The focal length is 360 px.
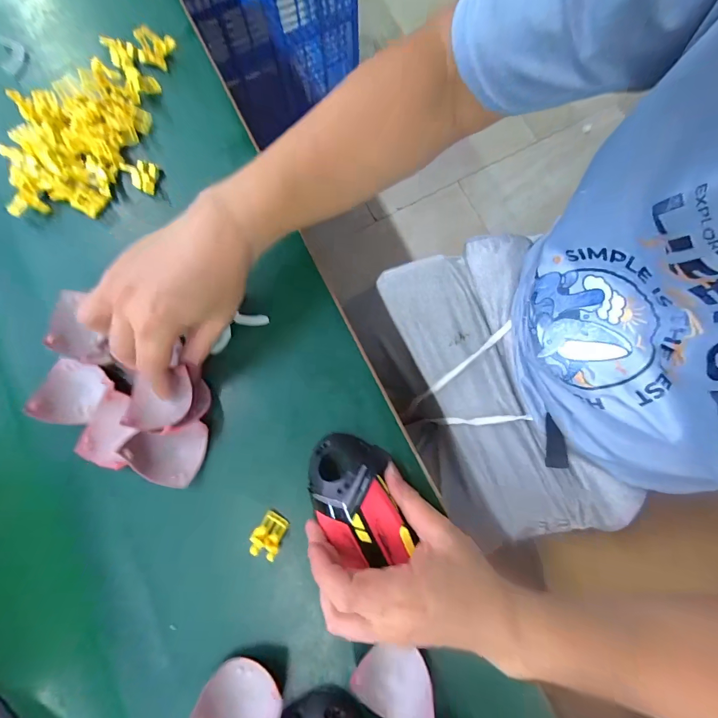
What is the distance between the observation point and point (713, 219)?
8.12 inches

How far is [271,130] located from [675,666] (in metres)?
1.379

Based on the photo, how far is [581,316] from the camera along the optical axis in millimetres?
337

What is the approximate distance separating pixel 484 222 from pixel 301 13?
70.1cm

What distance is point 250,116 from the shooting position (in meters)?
1.077

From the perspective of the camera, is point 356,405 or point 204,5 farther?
point 204,5

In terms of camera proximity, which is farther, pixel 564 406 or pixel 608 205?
pixel 564 406

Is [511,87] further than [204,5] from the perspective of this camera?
No

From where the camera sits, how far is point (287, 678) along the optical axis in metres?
0.289

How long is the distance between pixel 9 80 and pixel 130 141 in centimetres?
15.9

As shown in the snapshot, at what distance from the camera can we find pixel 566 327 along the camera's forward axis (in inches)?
13.54

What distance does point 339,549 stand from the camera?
0.279 m

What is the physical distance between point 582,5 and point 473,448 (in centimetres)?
39.5

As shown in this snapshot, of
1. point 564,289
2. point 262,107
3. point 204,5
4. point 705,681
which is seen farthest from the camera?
point 262,107

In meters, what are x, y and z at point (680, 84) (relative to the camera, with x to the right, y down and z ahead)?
(0.172, -0.147, 0.193)

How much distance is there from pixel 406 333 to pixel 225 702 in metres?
0.406

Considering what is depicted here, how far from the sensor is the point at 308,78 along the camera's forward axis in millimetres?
1020

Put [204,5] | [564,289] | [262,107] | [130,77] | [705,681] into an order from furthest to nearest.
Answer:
[262,107] → [204,5] → [130,77] → [564,289] → [705,681]

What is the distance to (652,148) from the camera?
0.741 ft

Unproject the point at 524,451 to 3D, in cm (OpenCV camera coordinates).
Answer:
(20.2, 11.3, 43.9)

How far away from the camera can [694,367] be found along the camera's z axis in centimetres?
25.7

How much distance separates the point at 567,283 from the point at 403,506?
0.254 m

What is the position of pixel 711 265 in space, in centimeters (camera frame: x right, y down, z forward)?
(22.0, -5.8, 22.5)
